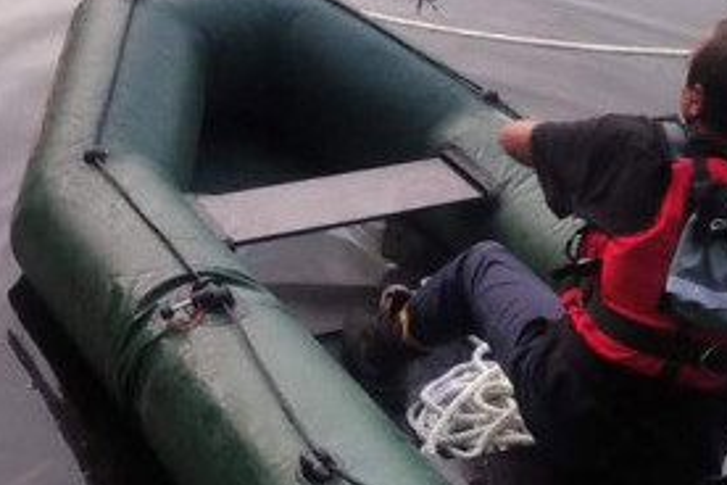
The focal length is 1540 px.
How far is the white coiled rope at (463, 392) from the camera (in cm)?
328.1
